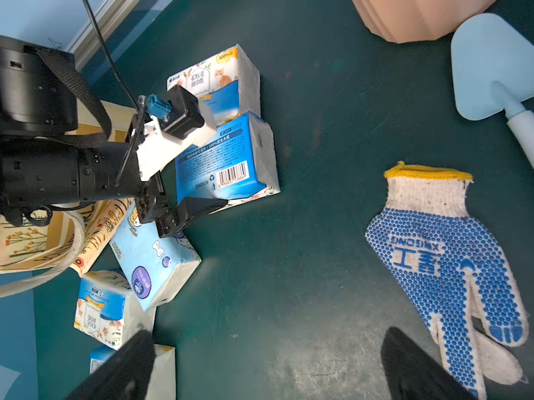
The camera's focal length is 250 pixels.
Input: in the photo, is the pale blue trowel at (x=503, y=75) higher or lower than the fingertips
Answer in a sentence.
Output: The pale blue trowel at (x=503, y=75) is higher in the photo.
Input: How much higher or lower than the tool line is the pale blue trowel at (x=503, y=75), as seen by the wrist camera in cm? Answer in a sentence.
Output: Shift 8.9 centimeters up to line up.
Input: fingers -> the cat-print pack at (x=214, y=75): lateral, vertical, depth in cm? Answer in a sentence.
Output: You'd move 6.7 centimeters to the left, 9.0 centimeters up and 31.2 centimeters forward.
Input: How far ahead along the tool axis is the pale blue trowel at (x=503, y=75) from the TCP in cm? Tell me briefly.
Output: Roughly 20.3 centimeters ahead of the tips.
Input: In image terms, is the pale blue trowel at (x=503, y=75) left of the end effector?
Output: no
